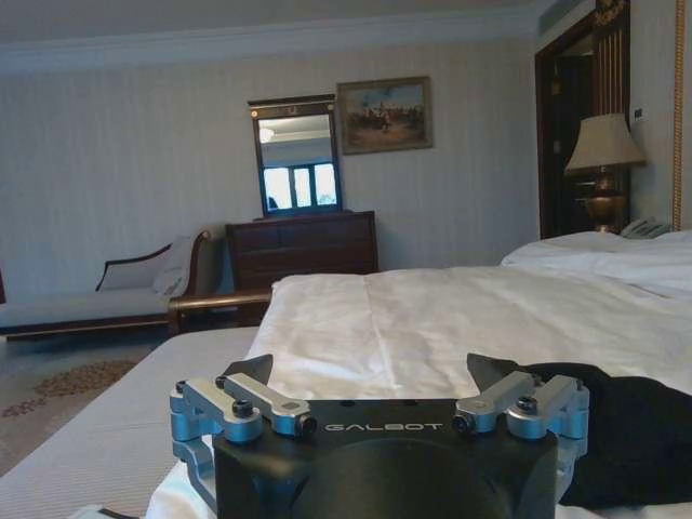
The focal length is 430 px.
| the point at (466, 307) camera distance | 1.11 m |
| 3D dist the point at (439, 208) to the point at (138, 443) | 3.32 m |
| depth at the point at (439, 208) | 3.85 m |
| deeper object, the point at (34, 414) vs the point at (274, 24) | the point at (274, 24) |
| distant one of the point at (536, 25), the point at (138, 443) | the point at (536, 25) |
| the point at (65, 124) depth from viewpoint | 3.60 m |
